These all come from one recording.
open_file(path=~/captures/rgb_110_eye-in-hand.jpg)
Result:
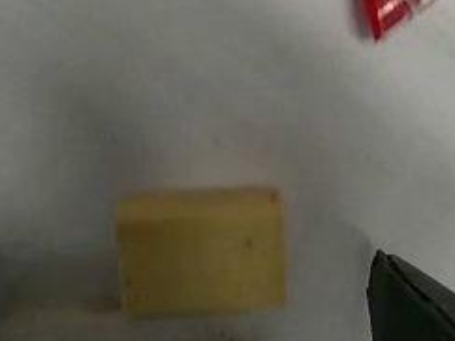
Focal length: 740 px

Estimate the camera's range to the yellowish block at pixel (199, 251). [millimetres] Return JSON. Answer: {"estimate_mm": 142}
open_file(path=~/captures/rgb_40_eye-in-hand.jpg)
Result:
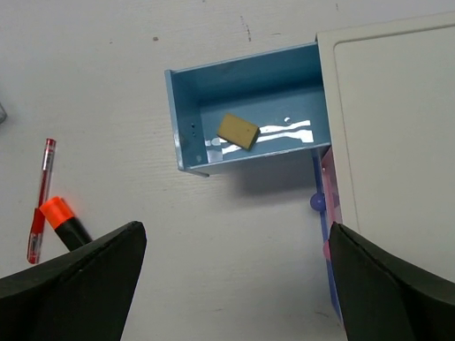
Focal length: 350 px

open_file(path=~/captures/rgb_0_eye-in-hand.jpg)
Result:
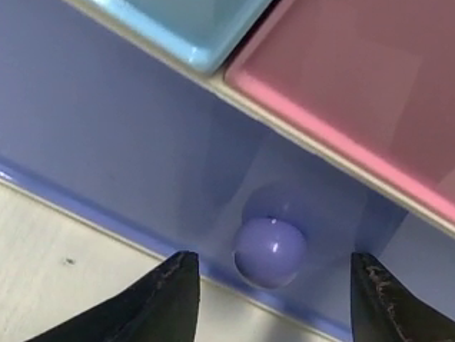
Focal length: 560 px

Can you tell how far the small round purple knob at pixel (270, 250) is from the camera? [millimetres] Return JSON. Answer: {"estimate_mm": 137}
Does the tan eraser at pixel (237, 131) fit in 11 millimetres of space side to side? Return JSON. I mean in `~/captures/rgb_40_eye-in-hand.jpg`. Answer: {"estimate": false}
